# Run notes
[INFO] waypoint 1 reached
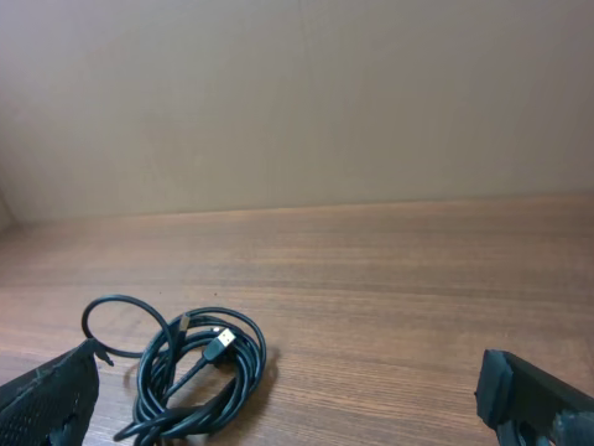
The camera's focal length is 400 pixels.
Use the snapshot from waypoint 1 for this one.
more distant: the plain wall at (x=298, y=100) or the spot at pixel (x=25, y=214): spot at pixel (x=25, y=214)
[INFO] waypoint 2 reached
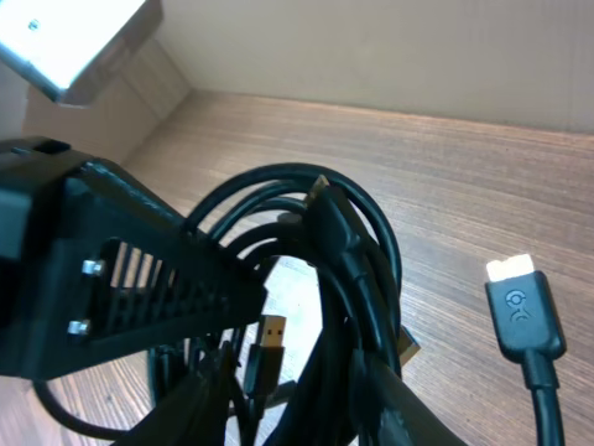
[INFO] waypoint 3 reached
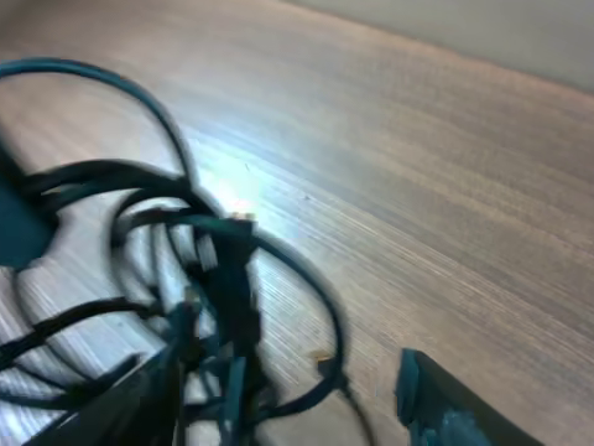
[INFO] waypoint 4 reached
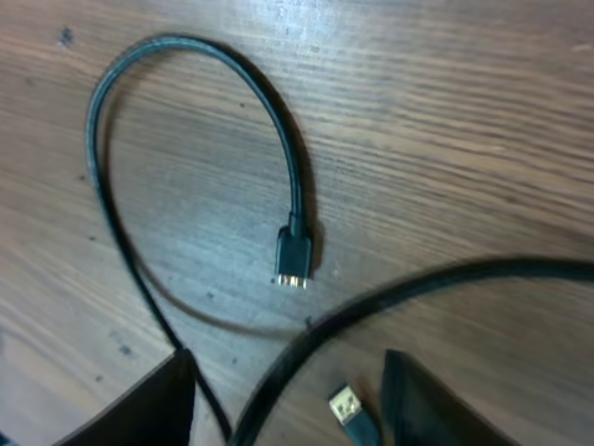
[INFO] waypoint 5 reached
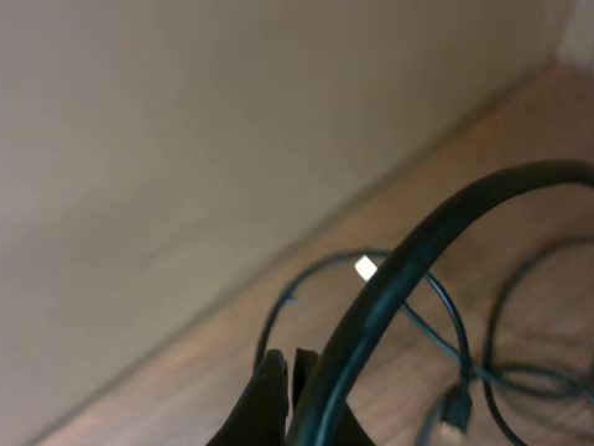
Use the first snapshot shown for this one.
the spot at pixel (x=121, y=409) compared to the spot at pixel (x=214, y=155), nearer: spot at pixel (x=121, y=409)
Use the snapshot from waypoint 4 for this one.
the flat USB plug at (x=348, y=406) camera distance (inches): 7.2
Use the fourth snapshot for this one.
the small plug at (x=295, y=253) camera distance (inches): 6.6
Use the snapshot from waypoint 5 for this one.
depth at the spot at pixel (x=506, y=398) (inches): 11.1
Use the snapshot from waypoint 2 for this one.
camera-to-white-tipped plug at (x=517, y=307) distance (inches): 4.0
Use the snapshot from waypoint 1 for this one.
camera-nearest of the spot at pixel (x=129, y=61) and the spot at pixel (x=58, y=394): spot at pixel (x=58, y=394)
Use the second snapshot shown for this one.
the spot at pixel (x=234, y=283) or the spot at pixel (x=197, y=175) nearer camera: spot at pixel (x=234, y=283)
